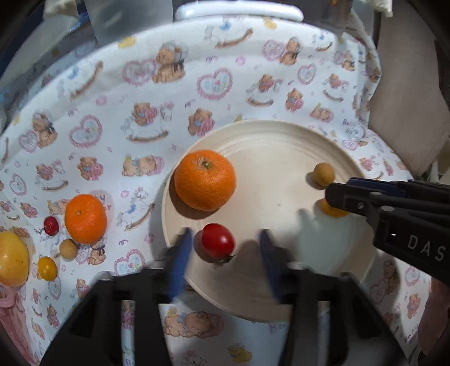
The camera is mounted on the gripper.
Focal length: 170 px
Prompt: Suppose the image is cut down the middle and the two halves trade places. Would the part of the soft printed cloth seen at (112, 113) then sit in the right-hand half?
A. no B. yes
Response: B

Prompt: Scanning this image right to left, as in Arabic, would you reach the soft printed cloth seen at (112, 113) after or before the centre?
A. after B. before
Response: A

